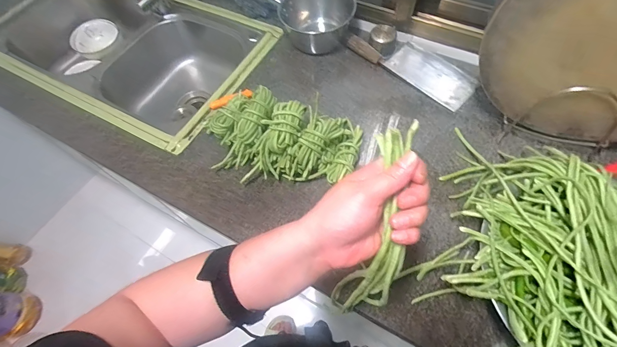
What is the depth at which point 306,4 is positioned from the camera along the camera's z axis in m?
0.727

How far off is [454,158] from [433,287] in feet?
0.828

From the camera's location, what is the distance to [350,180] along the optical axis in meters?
0.271

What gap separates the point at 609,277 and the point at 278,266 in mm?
406

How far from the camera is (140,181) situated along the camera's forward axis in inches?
24.70

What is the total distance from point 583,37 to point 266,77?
0.567 metres

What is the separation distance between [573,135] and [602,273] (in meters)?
0.299

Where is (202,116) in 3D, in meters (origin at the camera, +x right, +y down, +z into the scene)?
(-0.232, -0.126, 0.675)

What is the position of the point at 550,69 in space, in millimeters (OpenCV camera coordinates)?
(385, -166, 491)

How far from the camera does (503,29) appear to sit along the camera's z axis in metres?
0.468

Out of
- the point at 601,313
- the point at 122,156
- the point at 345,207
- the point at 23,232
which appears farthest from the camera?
the point at 23,232

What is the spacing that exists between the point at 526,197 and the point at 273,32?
673 mm

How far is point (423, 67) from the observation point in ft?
2.347

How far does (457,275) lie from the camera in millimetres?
423

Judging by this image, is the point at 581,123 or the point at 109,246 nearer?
the point at 581,123

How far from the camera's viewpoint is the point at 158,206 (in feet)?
4.550

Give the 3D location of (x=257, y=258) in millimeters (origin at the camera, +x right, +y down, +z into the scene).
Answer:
(-47, 78, 283)

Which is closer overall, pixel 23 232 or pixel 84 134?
pixel 84 134

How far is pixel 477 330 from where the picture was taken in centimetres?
46.7

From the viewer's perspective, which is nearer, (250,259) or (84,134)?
(250,259)

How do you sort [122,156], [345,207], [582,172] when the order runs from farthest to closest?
[122,156] → [582,172] → [345,207]

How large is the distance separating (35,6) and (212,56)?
478 mm

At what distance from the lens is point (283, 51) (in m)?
0.770
